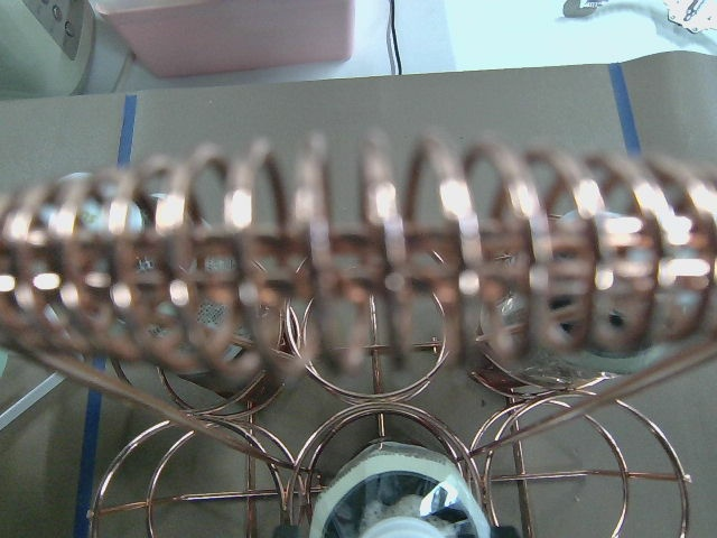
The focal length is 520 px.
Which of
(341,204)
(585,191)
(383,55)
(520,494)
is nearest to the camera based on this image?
(585,191)

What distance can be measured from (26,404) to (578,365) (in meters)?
0.357

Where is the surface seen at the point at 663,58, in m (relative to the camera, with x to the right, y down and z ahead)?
(0.245, -0.172, 0.417)

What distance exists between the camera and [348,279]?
0.124 meters

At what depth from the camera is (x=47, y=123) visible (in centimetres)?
43.3

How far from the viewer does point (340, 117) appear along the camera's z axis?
0.422 metres

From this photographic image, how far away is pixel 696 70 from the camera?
41.4 centimetres

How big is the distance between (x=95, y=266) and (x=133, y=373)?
0.917 ft

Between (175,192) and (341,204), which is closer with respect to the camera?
(175,192)

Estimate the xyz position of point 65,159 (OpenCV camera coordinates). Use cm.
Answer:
(-23.8, -9.1, 42.2)

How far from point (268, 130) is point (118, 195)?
0.322 m

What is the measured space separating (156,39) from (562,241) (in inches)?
19.64

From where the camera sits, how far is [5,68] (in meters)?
0.481

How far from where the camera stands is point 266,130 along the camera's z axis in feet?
1.381

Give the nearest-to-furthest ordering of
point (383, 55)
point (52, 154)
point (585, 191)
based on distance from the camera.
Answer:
point (585, 191)
point (52, 154)
point (383, 55)

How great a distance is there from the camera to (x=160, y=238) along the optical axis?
0.109 meters

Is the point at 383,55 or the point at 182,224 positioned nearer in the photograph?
the point at 182,224

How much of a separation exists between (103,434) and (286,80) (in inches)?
15.15

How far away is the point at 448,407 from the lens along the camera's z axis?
348 mm

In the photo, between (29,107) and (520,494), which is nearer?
(520,494)

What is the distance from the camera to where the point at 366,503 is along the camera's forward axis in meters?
0.174

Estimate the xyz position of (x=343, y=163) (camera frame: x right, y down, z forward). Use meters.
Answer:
(-0.012, -0.085, 0.409)

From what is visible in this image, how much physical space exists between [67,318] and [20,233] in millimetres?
24
